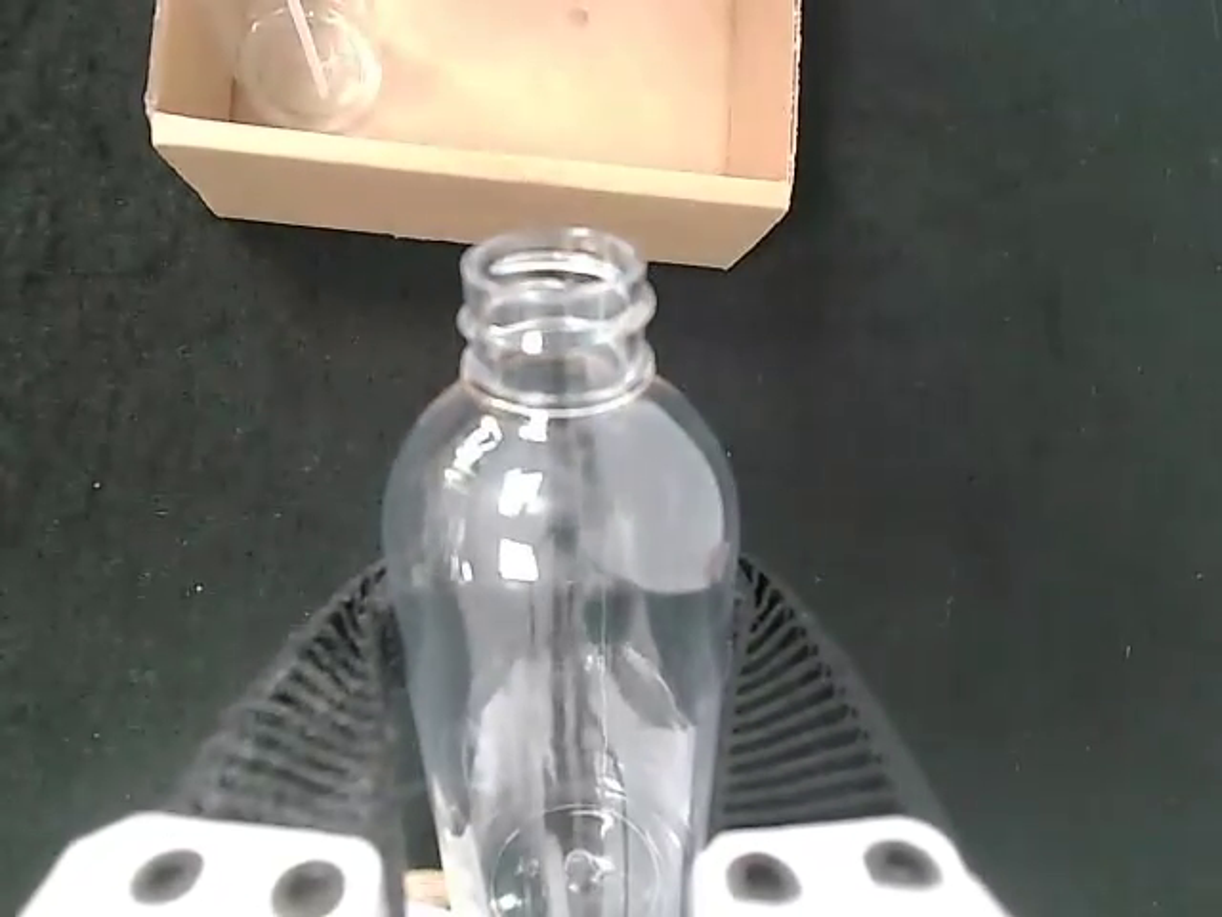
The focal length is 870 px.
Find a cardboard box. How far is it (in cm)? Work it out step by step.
Location: (457, 188)
Opposite edges: (151, 134), (797, 134)
Size in pixels = 797 - 151 = 646 px
Actual size ≈ 15.1 cm
Depth = focal length × actual size / size in pixels = 870 × 15.1 / 646 = 20.3 cm
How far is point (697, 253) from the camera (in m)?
0.250
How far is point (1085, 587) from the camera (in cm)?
27.4
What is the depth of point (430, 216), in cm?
22.8
